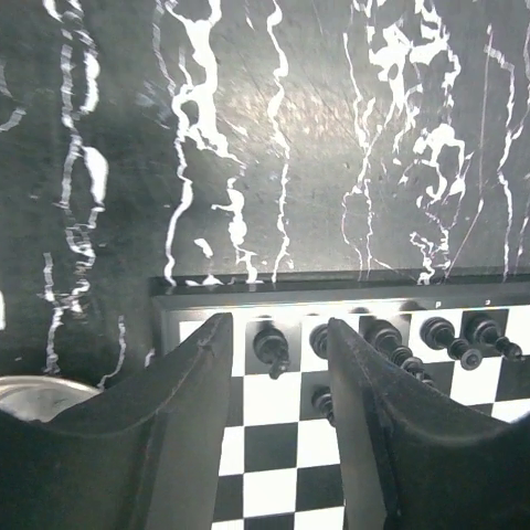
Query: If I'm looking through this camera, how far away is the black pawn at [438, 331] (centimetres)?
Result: Approx. 26.7 centimetres
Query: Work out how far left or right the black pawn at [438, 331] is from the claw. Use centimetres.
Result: Right by 8.8 centimetres
